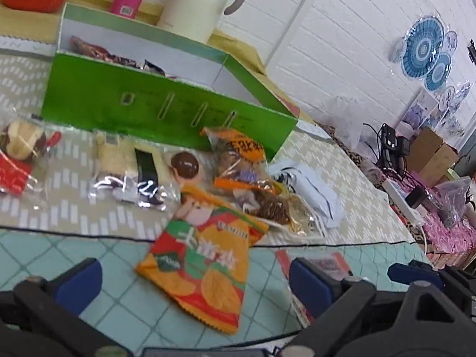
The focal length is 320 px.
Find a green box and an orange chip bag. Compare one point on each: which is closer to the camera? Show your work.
Green box: at (162, 106), depth ≈ 28.4 cm
Orange chip bag: at (203, 263), depth ≈ 20.3 cm
Compare the depths: 20.3 < 28.4
Closer to the camera: orange chip bag
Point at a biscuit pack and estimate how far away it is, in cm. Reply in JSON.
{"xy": [132, 174], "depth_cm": 23.4}
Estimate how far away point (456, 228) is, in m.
1.13
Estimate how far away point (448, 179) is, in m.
1.39
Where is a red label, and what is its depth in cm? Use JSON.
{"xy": [8, 174], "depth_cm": 17.9}
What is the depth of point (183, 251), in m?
0.20
